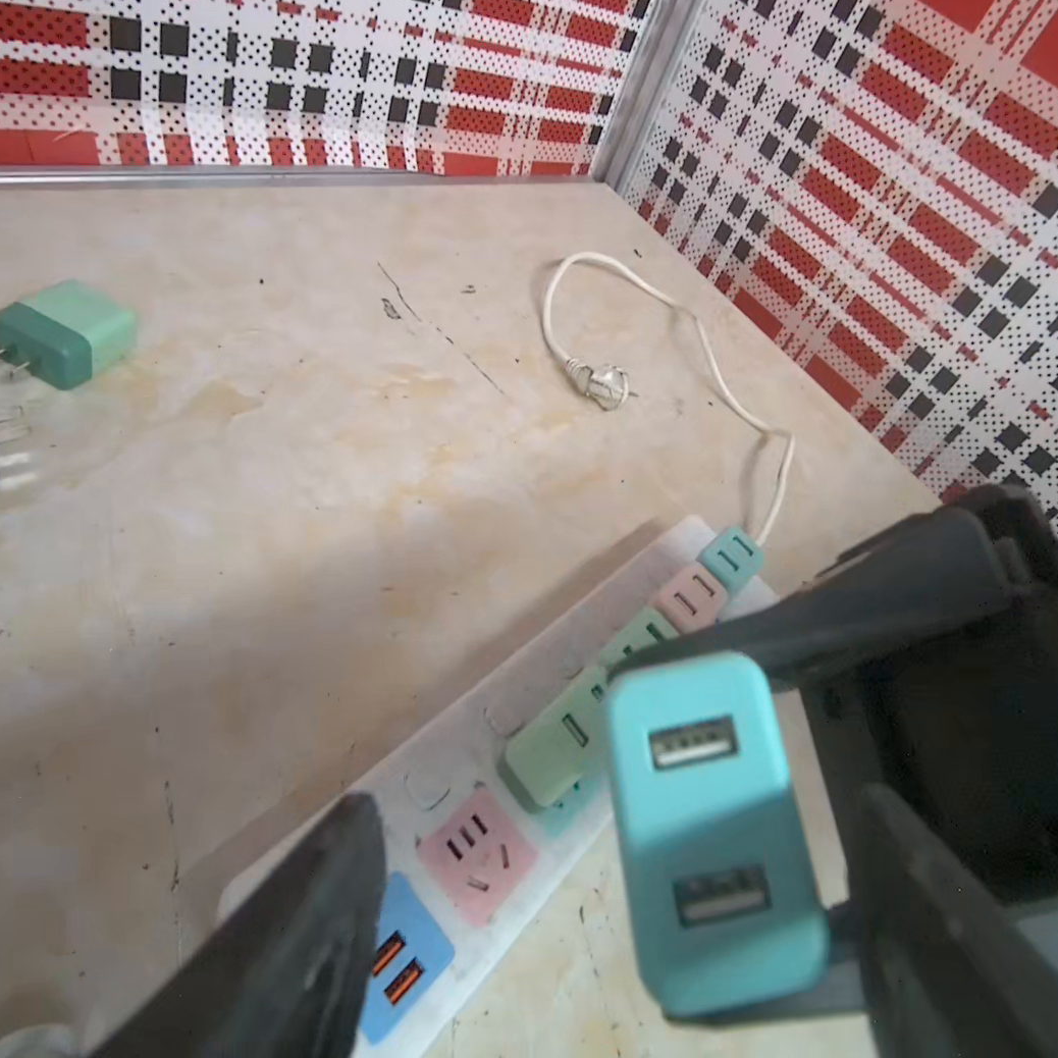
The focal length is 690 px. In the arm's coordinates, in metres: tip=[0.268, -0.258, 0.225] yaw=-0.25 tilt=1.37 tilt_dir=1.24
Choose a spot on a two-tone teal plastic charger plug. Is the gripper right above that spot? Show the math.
Two-tone teal plastic charger plug: pixel (713, 842)
Going straight down, the gripper lands at: (610, 836)
Offset right in the image ≈ 0.013 m
Offset up in the image ≈ -0.001 m
Image right, in the arm's axes = (cos(yaw), sin(yaw)) = (cos(-0.25), sin(-0.25)) = (0.969, -0.247)
Image up, in the arm's axes = (-sin(yaw), cos(yaw)) = (0.247, 0.969)
Move = offset right * image right + offset up * image up = 0.013 * (0.969, -0.247) + (-0.001) * (0.247, 0.969) = (0.012, -0.004) m
New position = tip + move = (0.268, -0.258) + (0.012, -0.004) = (0.280, -0.262) m
Distance to move = sqrt(0.012^2 + (-0.004)^2) = 0.013 m
Lined up (within 0.02 m)? 0.013 < 0.02, so yes
